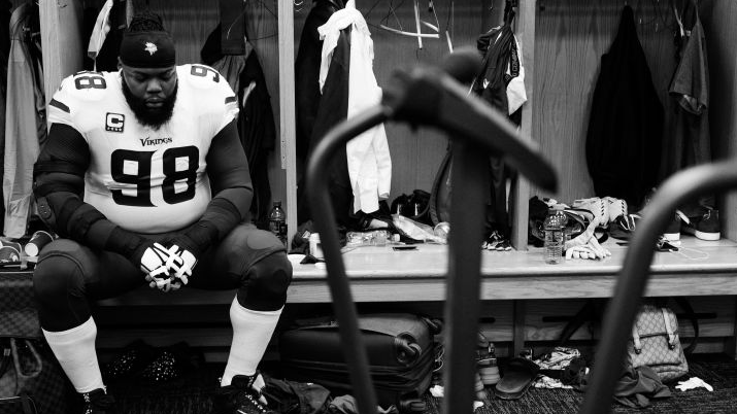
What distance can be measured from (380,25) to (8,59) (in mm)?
1537

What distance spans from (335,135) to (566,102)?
3.31 meters

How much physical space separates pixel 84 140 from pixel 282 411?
1.05 m

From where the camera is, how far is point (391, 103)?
547mm

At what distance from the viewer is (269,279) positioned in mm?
2503

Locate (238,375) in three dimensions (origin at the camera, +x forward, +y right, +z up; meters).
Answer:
(2.55, -0.40, -0.52)

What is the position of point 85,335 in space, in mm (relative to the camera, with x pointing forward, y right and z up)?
(2379, -825, -373)

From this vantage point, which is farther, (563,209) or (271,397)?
(563,209)

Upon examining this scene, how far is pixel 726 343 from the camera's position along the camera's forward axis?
3.26m

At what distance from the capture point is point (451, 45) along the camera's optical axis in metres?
3.65

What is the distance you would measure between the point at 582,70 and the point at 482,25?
19.3 inches

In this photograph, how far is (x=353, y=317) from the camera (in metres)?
0.62

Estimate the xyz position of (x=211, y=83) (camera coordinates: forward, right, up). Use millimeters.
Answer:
(2702, -509, 399)

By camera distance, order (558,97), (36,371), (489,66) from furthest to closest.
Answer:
(558,97) → (489,66) → (36,371)

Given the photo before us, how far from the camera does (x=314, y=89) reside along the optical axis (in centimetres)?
332

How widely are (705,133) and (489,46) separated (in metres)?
0.92

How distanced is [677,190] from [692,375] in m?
2.70

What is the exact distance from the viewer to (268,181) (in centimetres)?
350

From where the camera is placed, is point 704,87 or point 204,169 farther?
point 704,87

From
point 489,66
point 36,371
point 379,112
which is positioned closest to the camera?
point 379,112

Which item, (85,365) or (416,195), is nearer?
(85,365)

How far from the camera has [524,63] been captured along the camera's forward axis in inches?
122

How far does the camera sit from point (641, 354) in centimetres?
293
